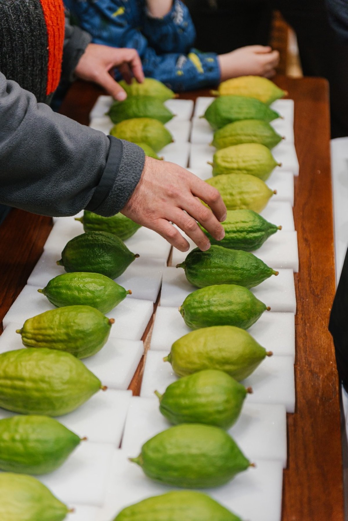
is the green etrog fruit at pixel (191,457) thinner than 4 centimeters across No
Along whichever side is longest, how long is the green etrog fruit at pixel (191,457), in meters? 0.126 meters
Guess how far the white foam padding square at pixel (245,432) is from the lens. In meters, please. 1.056 meters
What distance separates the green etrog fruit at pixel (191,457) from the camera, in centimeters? 97.2 centimeters
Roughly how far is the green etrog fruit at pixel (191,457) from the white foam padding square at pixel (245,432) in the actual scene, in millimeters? 107 millimeters
